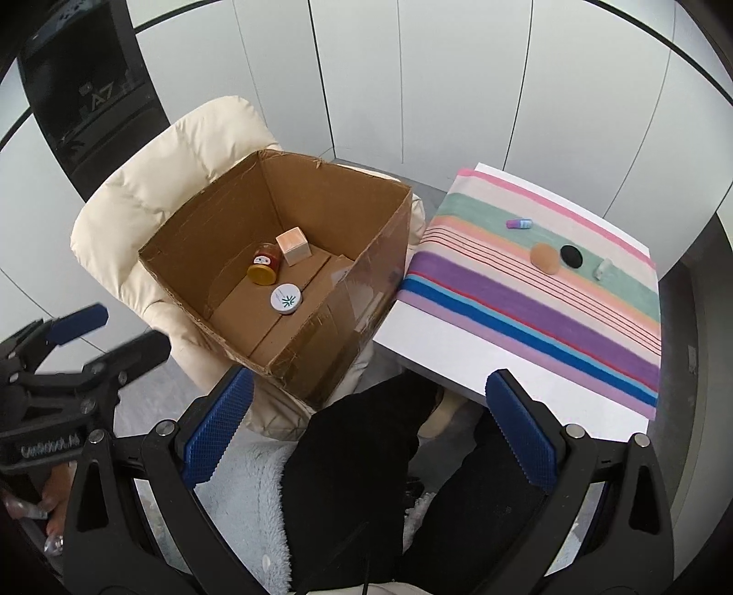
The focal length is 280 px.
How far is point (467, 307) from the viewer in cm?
42.8

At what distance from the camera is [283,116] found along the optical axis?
3.364ft

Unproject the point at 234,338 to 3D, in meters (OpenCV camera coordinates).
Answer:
(-0.238, 0.087, 0.460)

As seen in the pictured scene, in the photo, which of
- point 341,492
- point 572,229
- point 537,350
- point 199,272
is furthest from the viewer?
point 572,229

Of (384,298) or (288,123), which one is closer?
(384,298)

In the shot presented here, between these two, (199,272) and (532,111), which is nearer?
(199,272)

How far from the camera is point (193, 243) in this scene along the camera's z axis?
39.9cm

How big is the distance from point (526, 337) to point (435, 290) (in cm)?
16.9

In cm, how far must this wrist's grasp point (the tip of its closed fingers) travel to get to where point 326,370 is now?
21.7

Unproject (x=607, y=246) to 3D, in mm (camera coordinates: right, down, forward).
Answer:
(555, -99, 471)

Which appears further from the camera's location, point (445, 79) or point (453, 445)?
point (445, 79)

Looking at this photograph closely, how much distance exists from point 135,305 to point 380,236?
455 mm

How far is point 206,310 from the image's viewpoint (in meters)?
0.48

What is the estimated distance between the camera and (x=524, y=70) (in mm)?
598

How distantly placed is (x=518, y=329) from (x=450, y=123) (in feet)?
2.97

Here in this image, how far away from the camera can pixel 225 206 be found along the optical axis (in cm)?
42.5

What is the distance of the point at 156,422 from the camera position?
2.468ft

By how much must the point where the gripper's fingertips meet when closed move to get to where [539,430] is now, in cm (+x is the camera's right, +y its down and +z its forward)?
(5.1, 0.6, -6.4)

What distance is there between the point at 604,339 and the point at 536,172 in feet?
2.56

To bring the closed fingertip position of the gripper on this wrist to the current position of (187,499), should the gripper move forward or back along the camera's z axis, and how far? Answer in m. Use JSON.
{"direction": "back", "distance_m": 0.089}

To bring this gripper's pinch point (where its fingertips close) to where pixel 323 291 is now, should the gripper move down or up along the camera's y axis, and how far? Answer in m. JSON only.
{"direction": "up", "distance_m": 0.033}

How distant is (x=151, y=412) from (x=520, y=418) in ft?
3.95

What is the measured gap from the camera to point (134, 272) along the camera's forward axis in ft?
1.28

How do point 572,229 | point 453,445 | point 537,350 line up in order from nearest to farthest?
point 537,350 → point 572,229 → point 453,445

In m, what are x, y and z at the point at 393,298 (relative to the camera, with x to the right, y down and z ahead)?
(0.042, 0.014, 0.459)

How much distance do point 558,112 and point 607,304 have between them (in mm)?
686

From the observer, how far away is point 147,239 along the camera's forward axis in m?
0.42
